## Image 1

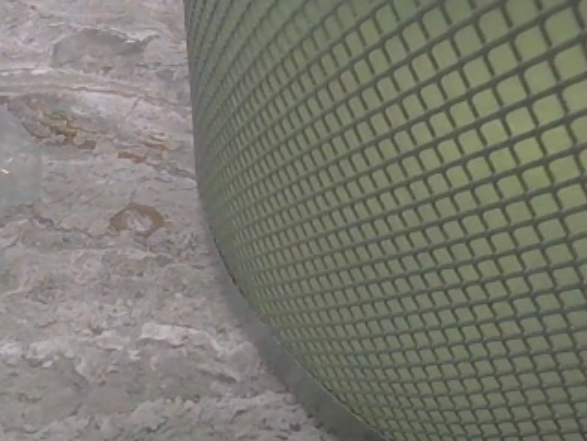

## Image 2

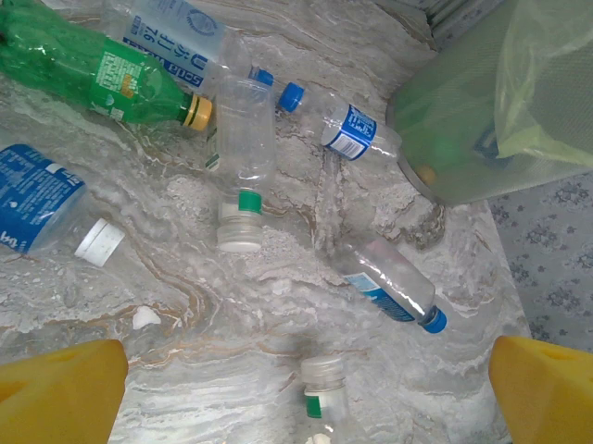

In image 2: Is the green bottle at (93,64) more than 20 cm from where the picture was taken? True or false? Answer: True
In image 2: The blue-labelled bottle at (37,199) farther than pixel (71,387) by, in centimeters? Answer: 15.1 cm
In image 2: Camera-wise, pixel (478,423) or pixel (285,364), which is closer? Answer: Pixel (285,364)
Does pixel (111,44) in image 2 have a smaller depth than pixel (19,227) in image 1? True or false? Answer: False
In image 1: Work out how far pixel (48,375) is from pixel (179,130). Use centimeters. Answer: 8.8 cm
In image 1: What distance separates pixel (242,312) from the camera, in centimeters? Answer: 18.1 cm
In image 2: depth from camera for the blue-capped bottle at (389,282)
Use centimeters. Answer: 38.4 cm
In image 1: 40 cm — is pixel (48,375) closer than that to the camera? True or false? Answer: True
